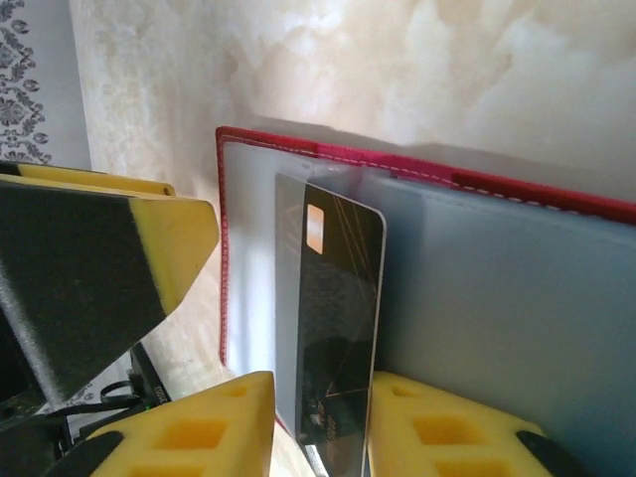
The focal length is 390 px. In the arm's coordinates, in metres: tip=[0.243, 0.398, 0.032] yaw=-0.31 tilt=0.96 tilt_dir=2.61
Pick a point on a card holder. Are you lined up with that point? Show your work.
Card holder: pixel (517, 298)
Spot straight below the gripper: (337, 382)
Error right in the image ≈ 0.035 m
Error up in the image ≈ 0.031 m
Image right, in the arm's axes = (cos(yaw), sin(yaw)) = (cos(-0.31), sin(-0.31)) = (0.952, -0.305)
Image up, in the arm's axes = (-sin(yaw), cos(yaw)) = (0.305, 0.952)
Move = error right × image right + error up × image up = 0.035 × (0.952, -0.305) + 0.031 × (0.305, 0.952) = (0.043, 0.019) m
New position = tip + move = (0.243, 0.398) + (0.043, 0.019) = (0.286, 0.417) m
Distance to move = √(0.043² + 0.019²) = 0.047 m
Lined up (within 0.02 m)? 0.047 ≥ 0.02, so no
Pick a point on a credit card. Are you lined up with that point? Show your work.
Credit card: pixel (333, 288)
Spot straight below the gripper: (337, 382)
Error right in the image ≈ -0.004 m
Error up in the image ≈ 0.023 m
Image right, in the arm's axes = (cos(yaw), sin(yaw)) = (cos(-0.31), sin(-0.31)) = (0.952, -0.305)
Image up, in the arm's axes = (-sin(yaw), cos(yaw)) = (0.305, 0.952)
Move = error right × image right + error up × image up = -0.004 × (0.952, -0.305) + 0.023 × (0.305, 0.952) = (0.003, 0.023) m
New position = tip + move = (0.243, 0.398) + (0.003, 0.023) = (0.246, 0.421) m
Distance to move = √(0.003² + 0.023²) = 0.023 m
Lined up (within 0.02 m)? 0.023 ≥ 0.02, so no
